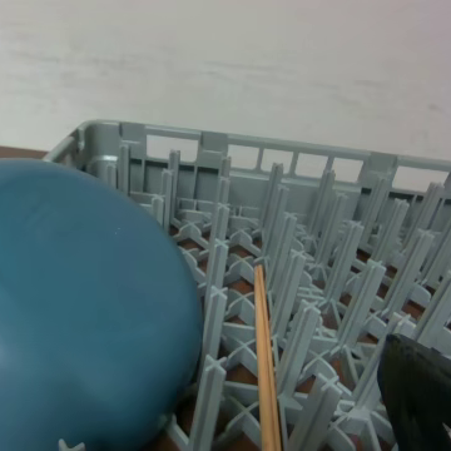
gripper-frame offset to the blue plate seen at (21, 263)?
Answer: 7.3 cm left, then 2.7 cm down, then 9.6 cm forward
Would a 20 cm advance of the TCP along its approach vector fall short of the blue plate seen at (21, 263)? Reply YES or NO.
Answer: NO
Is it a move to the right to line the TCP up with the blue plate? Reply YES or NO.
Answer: NO
